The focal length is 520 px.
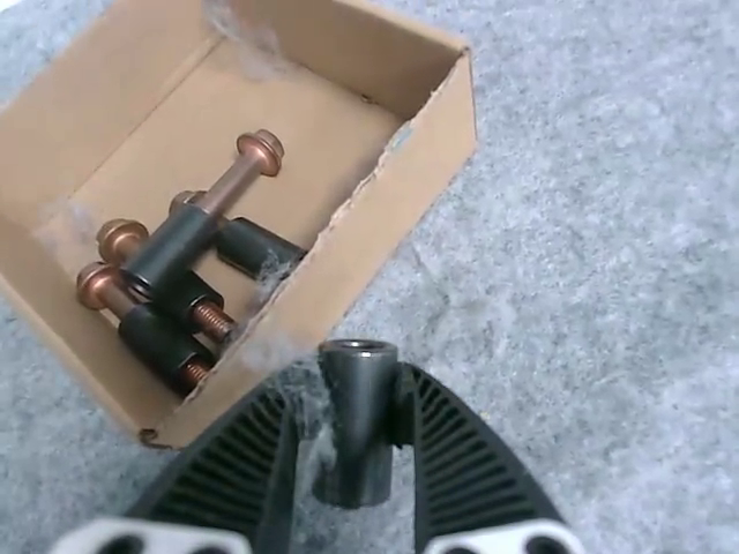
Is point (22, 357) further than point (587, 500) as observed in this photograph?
Yes

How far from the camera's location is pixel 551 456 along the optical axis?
0.159 metres

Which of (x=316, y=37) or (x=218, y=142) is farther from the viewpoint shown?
(x=218, y=142)

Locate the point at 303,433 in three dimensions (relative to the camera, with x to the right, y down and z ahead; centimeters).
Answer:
(-1.7, 3.3, 11.0)

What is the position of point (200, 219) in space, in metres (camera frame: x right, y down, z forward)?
(-0.068, -0.021, 0.194)

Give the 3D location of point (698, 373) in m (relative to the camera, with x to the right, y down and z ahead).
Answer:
(0.095, 0.029, 0.158)

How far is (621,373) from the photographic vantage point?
163 millimetres

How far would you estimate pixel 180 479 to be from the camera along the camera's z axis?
0.084 m

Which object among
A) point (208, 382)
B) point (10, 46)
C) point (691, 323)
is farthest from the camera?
point (10, 46)

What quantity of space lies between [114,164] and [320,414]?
0.657ft

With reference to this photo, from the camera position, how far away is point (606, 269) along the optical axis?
17.8 centimetres

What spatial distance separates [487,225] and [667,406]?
8.4 cm

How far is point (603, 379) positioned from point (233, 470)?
12.1 centimetres

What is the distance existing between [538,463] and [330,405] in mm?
80

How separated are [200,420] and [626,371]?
13.0 cm

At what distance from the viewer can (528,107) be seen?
0.698ft

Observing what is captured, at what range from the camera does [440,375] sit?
0.579ft

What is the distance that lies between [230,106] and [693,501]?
240mm

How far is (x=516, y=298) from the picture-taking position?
0.595ft

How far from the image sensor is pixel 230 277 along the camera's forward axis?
0.691 ft

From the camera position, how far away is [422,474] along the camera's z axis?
9.1 centimetres

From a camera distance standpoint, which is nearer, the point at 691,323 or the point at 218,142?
the point at 691,323

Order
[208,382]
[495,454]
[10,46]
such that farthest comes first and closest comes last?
[10,46] > [208,382] > [495,454]
